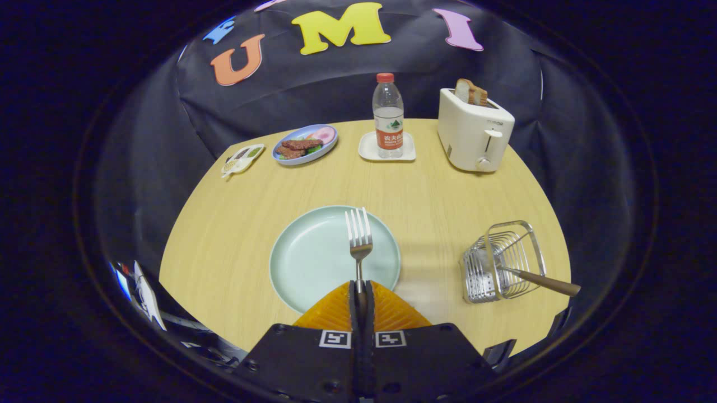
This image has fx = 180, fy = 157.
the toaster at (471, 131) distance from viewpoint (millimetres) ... 258
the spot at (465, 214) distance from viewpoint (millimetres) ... 288
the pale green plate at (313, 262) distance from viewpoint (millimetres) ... 265
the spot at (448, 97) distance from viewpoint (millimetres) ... 288
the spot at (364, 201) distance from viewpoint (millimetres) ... 341
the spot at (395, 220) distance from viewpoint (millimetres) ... 303
